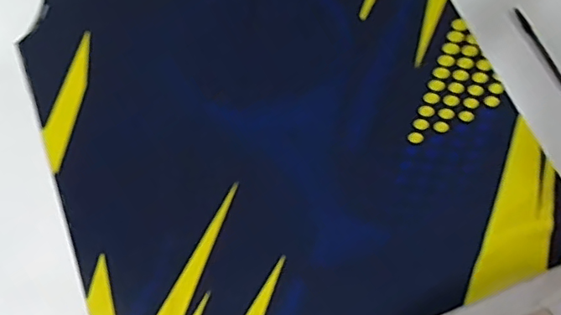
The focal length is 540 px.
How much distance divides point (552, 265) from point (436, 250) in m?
0.15

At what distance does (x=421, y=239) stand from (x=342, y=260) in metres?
0.11

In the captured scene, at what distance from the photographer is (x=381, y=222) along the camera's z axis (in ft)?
2.30

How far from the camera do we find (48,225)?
68.4cm

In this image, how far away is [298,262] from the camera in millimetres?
674

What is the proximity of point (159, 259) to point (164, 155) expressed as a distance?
13.2 cm

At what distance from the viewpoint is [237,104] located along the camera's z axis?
2.314ft

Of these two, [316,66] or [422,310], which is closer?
[422,310]

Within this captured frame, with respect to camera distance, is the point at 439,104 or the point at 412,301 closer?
the point at 412,301

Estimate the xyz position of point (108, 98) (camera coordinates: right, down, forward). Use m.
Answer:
(-0.230, -0.078, 0.697)

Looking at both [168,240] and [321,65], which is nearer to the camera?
[168,240]

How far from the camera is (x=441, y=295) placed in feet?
2.23

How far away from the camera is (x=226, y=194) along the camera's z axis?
68.9 centimetres

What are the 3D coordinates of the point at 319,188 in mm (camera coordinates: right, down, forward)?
(49, 41, 701)

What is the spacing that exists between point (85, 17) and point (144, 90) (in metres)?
0.15

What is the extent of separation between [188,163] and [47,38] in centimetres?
27.3

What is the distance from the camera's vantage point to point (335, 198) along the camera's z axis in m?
0.70

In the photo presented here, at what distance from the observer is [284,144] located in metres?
0.71

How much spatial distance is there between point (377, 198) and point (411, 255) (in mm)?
83

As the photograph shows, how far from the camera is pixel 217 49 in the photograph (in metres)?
0.73

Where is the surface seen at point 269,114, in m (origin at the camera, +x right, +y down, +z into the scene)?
(-0.017, -0.057, 0.713)
